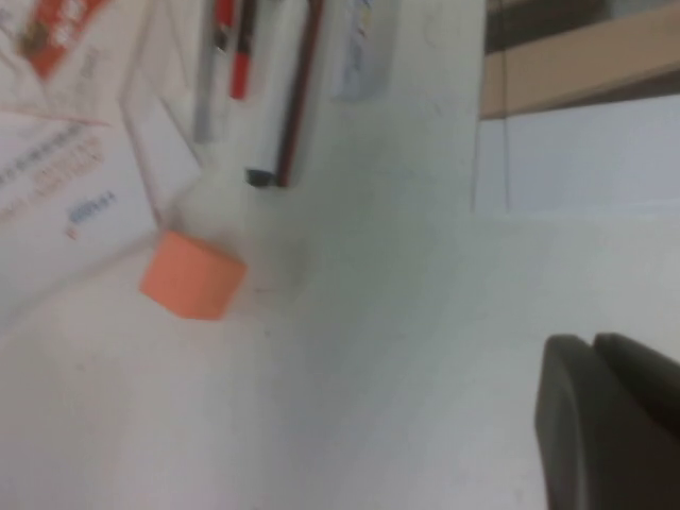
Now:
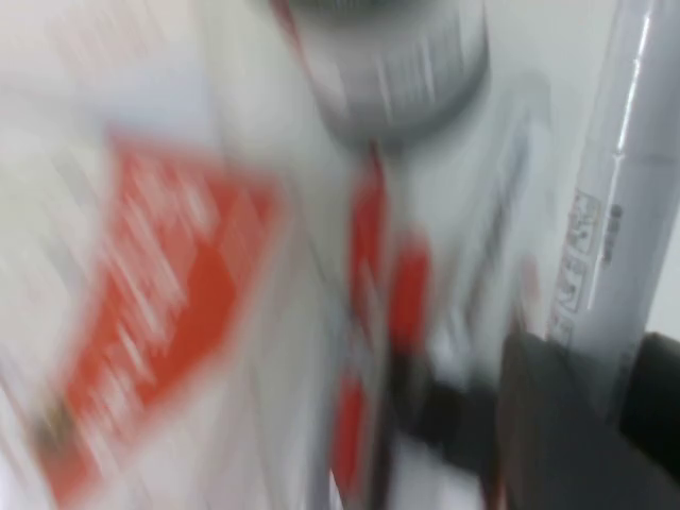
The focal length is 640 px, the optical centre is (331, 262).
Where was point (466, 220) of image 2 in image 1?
out of view
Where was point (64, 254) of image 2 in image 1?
out of view
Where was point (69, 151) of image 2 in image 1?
out of view
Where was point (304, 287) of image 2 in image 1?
out of view
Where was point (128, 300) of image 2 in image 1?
out of view
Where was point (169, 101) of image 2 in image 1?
out of view
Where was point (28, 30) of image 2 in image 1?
out of view
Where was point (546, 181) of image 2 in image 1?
out of view
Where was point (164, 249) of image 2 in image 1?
out of view
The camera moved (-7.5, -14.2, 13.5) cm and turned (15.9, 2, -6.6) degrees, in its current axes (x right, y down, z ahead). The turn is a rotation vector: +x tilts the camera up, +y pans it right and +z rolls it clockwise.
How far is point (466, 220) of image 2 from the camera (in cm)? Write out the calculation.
Match in image 1: out of view, so can't triangulate
Estimated depth ≈ 30.6 cm
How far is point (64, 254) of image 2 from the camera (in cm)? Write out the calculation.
Match in image 1: out of view, so can't triangulate
Estimated depth ≈ 38.1 cm
